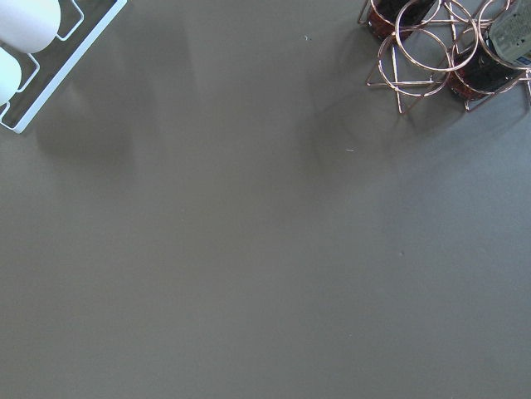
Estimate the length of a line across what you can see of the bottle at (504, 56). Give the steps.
True size ≈ 5.0 cm
Edges: (485, 40), (522, 71)
Size in the image = √((522 - 485)² + (71 - 40)²) = 48 px
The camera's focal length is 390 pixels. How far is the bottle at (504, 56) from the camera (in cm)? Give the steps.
Depth = focal length × true size / size in the image = 390 × 5.0 / 48 = 40.6 cm
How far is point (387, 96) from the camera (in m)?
0.50
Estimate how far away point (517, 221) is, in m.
0.47
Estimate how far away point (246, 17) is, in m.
0.52
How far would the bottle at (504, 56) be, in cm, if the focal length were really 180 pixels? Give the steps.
Depth = focal length × true size / size in the image = 180 × 5.0 / 48 = 18.8 cm
